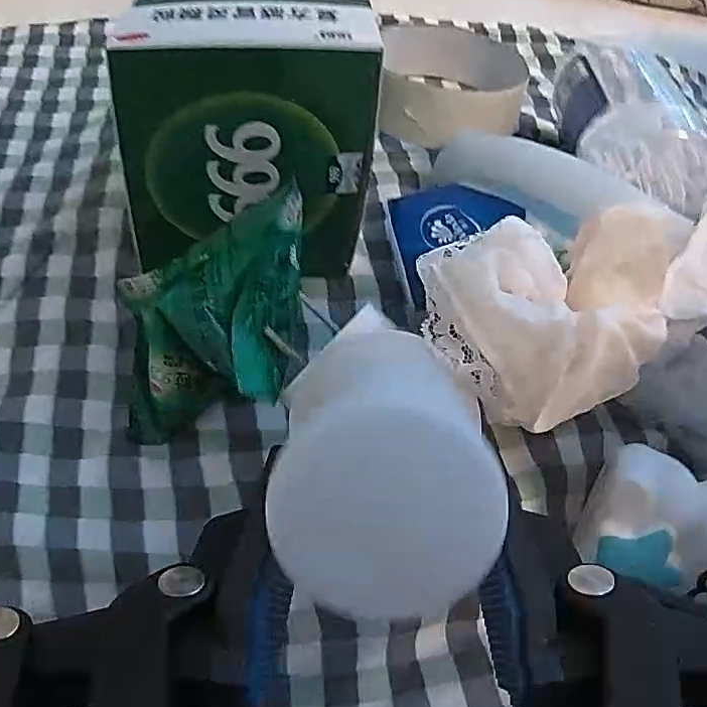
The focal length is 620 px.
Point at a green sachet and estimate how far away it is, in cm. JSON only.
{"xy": [217, 314], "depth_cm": 16.1}
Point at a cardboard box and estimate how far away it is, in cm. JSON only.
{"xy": [245, 69], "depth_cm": 15.4}
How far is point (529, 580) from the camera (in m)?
0.08
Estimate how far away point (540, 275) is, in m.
0.15
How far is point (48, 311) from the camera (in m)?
0.19
